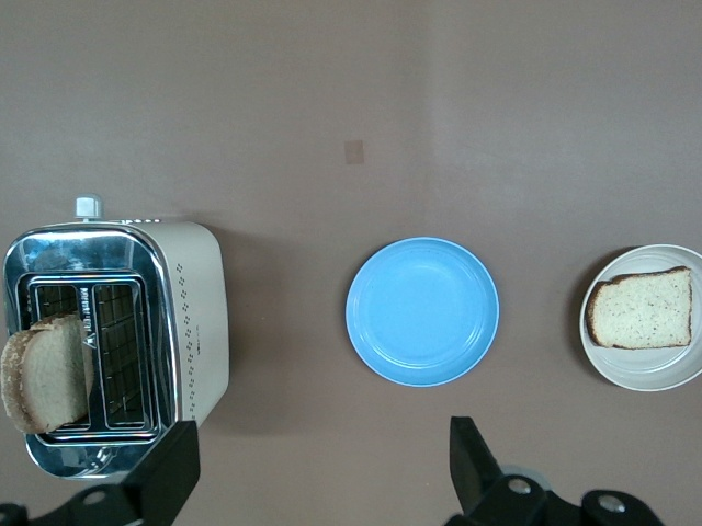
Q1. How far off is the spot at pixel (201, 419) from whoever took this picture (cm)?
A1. Approximately 46.6 cm.

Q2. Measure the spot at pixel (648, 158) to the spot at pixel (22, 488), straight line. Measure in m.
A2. Approximately 0.971 m.

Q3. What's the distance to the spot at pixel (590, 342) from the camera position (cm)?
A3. Approximately 56.7 cm.

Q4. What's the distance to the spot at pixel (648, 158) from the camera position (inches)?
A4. Approximately 21.6 in.

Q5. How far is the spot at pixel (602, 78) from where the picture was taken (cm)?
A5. Approximately 53.7 cm.

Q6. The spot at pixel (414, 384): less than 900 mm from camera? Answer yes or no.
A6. Yes.

